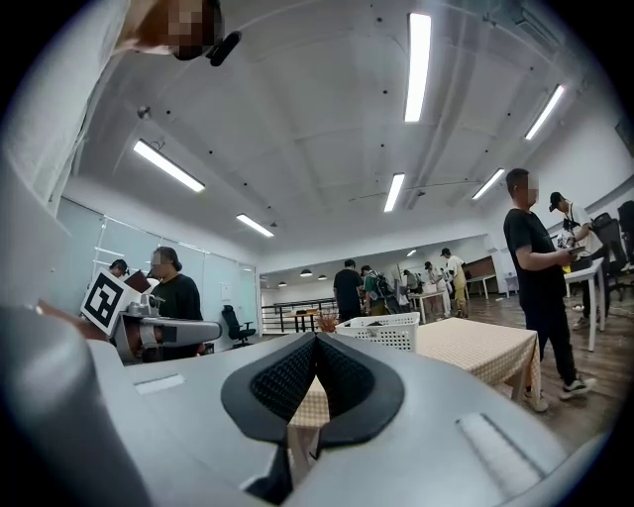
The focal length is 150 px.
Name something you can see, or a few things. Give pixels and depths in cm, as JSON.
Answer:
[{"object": "basket", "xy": [382, 332], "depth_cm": 49.7}]

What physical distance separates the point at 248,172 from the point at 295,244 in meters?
2.554

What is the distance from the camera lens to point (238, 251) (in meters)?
4.000

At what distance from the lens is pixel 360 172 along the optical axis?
2987mm

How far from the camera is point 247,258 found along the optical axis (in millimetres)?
4302

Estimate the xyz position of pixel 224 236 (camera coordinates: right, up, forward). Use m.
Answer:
(-2.479, 0.498, 3.609)

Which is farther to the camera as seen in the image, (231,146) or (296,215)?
(296,215)

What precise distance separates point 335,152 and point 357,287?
8.421 ft

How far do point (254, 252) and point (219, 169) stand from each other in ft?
9.240

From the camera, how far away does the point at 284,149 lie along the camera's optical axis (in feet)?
7.533

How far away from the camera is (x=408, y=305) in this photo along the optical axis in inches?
128.15

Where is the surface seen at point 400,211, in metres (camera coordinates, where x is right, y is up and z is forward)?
(2.546, 1.325, 4.128)

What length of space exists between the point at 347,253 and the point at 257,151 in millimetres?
3347

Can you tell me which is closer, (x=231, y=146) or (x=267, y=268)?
(x=231, y=146)

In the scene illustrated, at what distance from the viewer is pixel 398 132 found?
1.981 m

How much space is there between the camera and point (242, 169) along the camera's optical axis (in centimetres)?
254.5

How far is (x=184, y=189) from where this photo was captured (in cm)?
246.3
